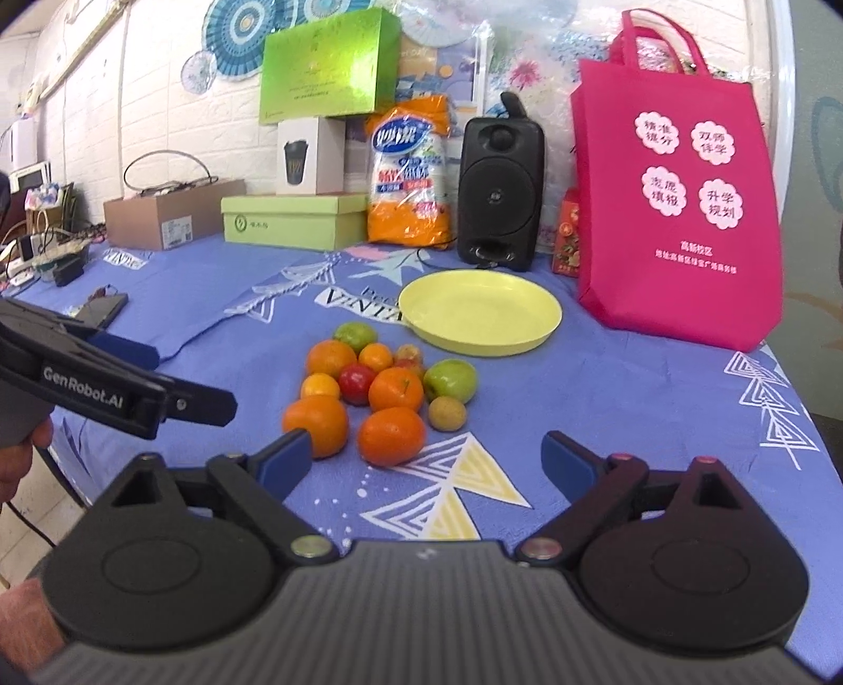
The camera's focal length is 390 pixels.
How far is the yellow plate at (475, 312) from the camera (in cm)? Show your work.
Actual size ≈ 17.8 cm
Edges: (402, 312), (561, 312)
Apparent size = 561 − 402 = 159 px
Distance = focal length × actual size / apparent size = 390 × 17.8 / 159 = 43.7 cm
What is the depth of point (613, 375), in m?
0.352
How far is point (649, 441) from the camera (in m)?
0.263
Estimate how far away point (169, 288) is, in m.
0.497
